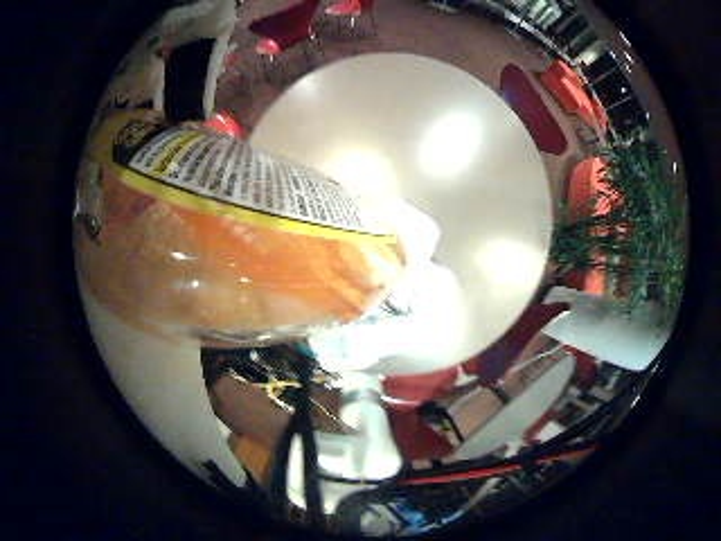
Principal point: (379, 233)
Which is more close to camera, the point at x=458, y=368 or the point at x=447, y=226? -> the point at x=447, y=226
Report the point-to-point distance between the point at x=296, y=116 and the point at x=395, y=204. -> approx. 342 mm
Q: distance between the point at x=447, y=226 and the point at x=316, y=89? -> approx. 498 mm
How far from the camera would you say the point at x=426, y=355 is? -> approx. 340 mm
